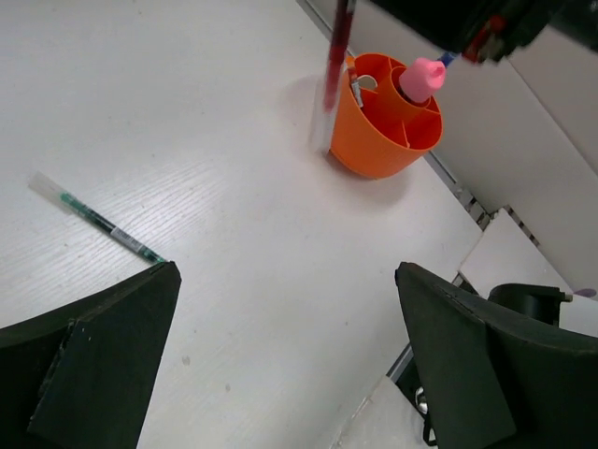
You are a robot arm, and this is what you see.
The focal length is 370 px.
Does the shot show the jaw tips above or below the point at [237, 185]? below
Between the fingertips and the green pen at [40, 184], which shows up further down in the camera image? the fingertips
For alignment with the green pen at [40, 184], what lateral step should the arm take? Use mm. 230 mm to the left
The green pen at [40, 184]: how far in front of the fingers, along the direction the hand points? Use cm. 15.7 cm
